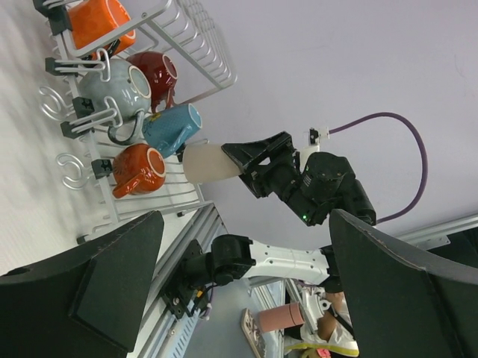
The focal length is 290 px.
gripper has to go left to reach the orange cup seen at (138,167)?
(a) Yes
(b) No
a
I need to know whether the dish rack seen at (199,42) is less than 230 millimeters from the hand's fingertips.
(a) Yes
(b) No
b
Tool tip moves 500 millimeters along its heading. Still short of the orange cup seen at (138,167) afterwards?
(a) Yes
(b) No
b
